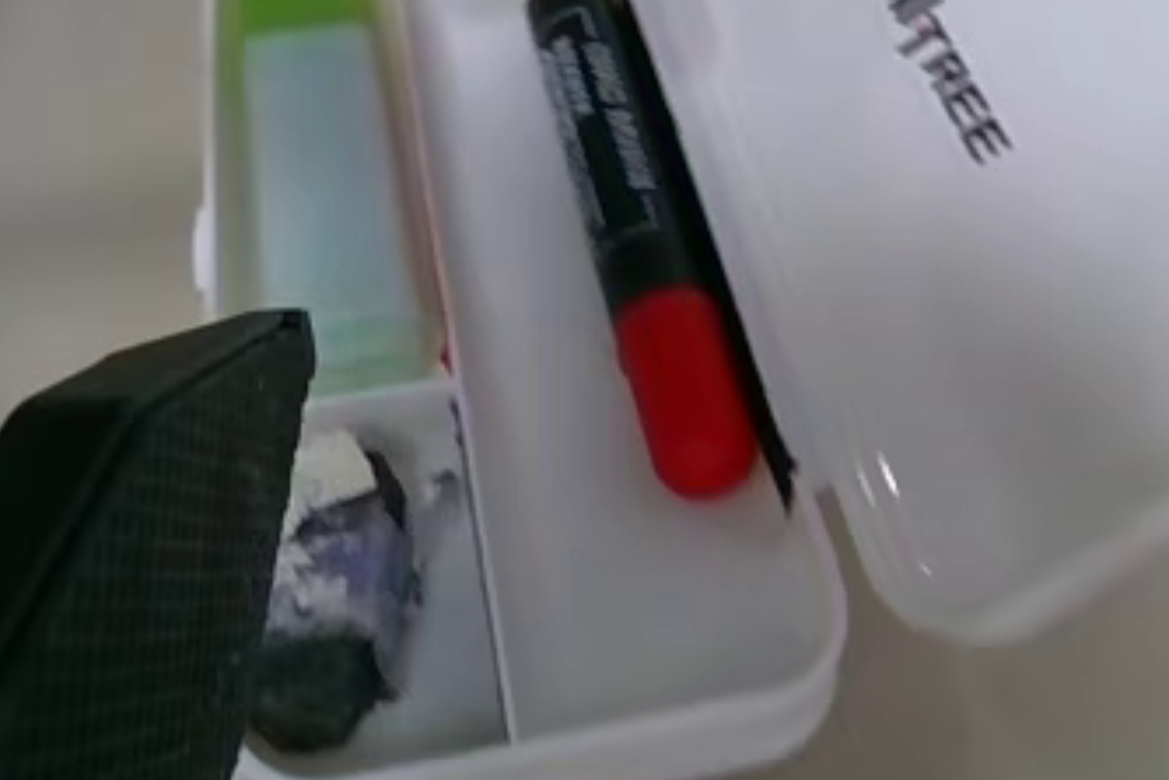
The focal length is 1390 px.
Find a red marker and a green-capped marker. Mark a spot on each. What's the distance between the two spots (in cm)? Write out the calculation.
Red marker: at (631, 222), depth ~ 23.9 cm
Green-capped marker: at (320, 148), depth ~ 25.6 cm
Offset in the image plane ~ 6.0 cm
Depth offset = 25.6 - 23.9 = 1.7 cm
Straight-line distance = sqrt(offset in the image plane**2 + depth offset**2) = sqrt(6.0**2 + 1.7**2) = 6.2 cm
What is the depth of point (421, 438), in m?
0.233
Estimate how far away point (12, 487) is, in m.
0.067
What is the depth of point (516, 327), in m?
0.253
